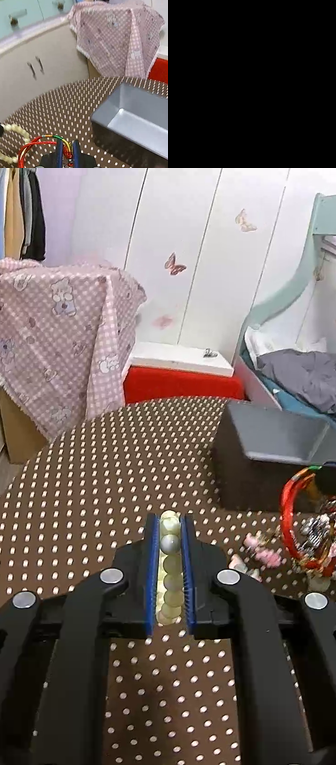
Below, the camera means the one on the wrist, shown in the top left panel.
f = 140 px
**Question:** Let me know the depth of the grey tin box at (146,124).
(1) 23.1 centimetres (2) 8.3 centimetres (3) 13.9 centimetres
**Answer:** 1

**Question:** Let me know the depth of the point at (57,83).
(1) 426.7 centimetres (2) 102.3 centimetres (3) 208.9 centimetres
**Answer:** 2

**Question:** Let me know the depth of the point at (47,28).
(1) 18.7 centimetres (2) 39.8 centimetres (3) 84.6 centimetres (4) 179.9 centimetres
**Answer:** 3

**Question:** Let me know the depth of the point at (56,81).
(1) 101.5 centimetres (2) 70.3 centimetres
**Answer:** 1

